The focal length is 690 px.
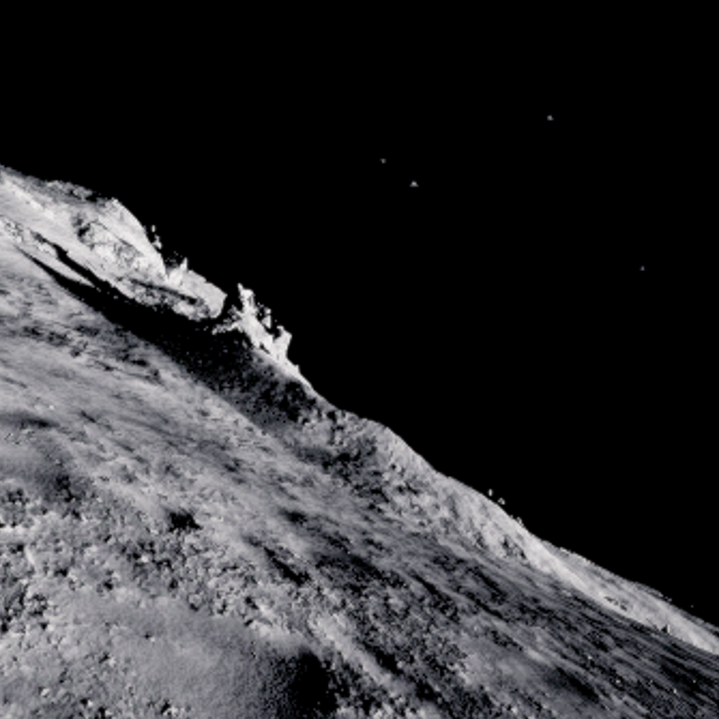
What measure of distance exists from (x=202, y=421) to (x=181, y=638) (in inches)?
603

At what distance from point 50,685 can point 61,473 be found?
9.63 feet

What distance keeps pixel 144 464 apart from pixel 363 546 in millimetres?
3648

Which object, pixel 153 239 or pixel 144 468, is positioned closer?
pixel 144 468

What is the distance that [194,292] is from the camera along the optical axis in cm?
6403

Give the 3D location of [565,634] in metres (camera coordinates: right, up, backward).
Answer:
(2.94, -4.03, -10.01)

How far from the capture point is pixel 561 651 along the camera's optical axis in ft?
27.3

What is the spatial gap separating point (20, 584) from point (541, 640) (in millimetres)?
7037

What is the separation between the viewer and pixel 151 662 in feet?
9.86

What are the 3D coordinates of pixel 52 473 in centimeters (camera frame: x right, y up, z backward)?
(-240, -89, -503)

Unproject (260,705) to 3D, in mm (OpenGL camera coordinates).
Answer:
(-477, -1675, -3113)

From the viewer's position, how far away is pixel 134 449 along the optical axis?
7.71 metres

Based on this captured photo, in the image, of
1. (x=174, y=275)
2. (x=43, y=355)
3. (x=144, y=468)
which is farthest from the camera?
(x=174, y=275)

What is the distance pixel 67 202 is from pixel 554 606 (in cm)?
5004

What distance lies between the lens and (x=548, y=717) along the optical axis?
5.17m

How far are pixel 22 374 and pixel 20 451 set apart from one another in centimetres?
513

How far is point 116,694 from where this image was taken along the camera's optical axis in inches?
103

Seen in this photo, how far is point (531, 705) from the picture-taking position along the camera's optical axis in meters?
5.31

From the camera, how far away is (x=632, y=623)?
18.4 meters

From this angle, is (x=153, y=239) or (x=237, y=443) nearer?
(x=237, y=443)

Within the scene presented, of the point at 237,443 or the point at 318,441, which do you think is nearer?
the point at 237,443

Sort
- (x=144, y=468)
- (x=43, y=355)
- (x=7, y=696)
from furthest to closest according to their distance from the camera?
(x=43, y=355), (x=144, y=468), (x=7, y=696)

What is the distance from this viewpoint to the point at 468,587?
1053cm
